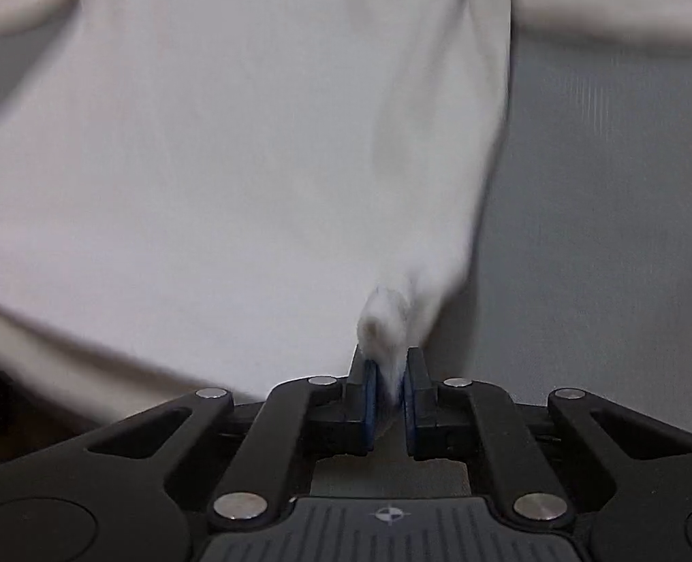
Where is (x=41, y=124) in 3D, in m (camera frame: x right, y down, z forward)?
(-0.278, -0.133, 0.384)

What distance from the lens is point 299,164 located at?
299 mm

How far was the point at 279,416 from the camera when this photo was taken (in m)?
0.087

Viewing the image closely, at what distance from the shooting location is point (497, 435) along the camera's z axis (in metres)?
0.077

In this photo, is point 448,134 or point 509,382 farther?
point 448,134

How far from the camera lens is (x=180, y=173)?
0.318m

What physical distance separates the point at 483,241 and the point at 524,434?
0.188 meters

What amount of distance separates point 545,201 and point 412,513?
0.756 feet

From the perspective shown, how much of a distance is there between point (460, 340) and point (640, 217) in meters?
0.120

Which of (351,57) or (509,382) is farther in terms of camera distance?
(351,57)

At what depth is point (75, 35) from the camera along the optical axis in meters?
0.439

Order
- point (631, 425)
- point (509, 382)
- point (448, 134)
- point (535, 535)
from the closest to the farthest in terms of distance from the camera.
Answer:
point (535, 535) < point (631, 425) < point (509, 382) < point (448, 134)

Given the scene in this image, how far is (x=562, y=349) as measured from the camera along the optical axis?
223mm

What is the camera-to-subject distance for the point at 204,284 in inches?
9.77

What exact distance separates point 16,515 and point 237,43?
0.381 meters

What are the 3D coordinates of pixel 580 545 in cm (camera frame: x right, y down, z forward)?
(2.7, 3.2, 5.0)

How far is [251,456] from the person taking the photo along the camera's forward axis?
0.073m

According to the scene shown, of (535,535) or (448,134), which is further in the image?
(448,134)

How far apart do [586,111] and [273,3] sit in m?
0.266

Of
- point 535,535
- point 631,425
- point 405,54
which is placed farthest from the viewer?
point 405,54

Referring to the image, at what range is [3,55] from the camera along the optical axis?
482 millimetres

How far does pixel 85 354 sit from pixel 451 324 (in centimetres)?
17.7

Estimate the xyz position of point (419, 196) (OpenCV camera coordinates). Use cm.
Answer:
(4.0, -4.6, 27.0)
